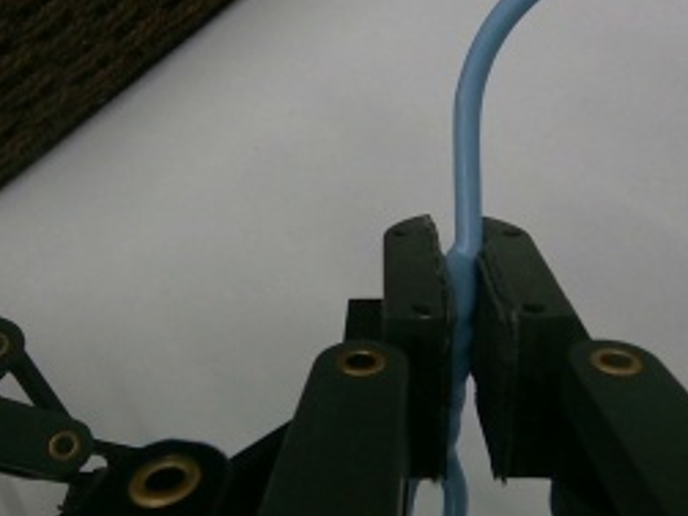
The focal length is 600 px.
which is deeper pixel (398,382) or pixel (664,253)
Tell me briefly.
Looking at pixel (398,382) and pixel (664,253), the one further back is pixel (664,253).
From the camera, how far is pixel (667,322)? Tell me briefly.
From the viewpoint of this photo, pixel (667,322) is 0.154 m away.
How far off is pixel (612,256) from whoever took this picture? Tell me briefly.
The camera sees pixel (612,256) at a depth of 0.168 m.
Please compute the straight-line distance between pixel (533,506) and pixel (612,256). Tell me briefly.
A string stretched from pixel (533,506) to pixel (612,256) would measure 0.073 m.
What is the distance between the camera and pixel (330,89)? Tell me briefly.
The z-distance from the camera to pixel (330,89) is 0.245 m.
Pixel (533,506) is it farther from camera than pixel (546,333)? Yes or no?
Yes.
